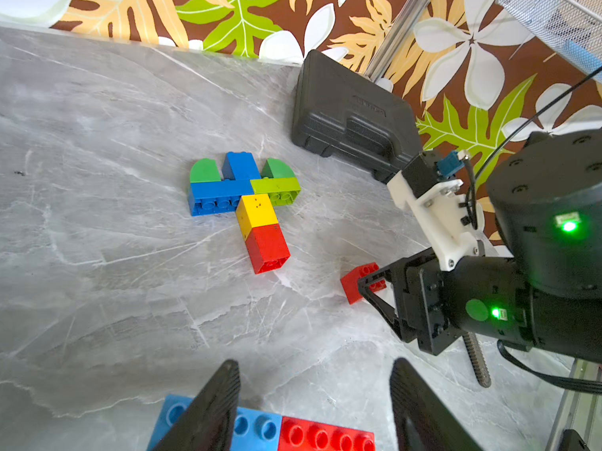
Question: Which one is closer to the lens, the part-built fork at (242, 195) or the blue brick at (253, 429), in this image?
A: the part-built fork
B: the blue brick
Answer: B

Question: Distance of the spot at pixel (528, 256) from the lens?
A: 12.9 cm
B: 6.2 cm
C: 3.0 cm
Answer: A

Question: Distance from camera: which is greater, the spot at pixel (346, 115) or the spot at pixel (80, 211)?
A: the spot at pixel (80, 211)
B: the spot at pixel (346, 115)
Answer: B

Question: What's the distance to the spot at pixel (234, 159) from the camera position?
A: 31.8 cm
B: 16.2 cm
C: 22.7 cm
Answer: A

Question: What is the distance between the camera and the spot at pixel (330, 360)?
A: 13.6 cm
B: 118.5 cm
C: 57.6 cm
D: 28.0 cm
Answer: D

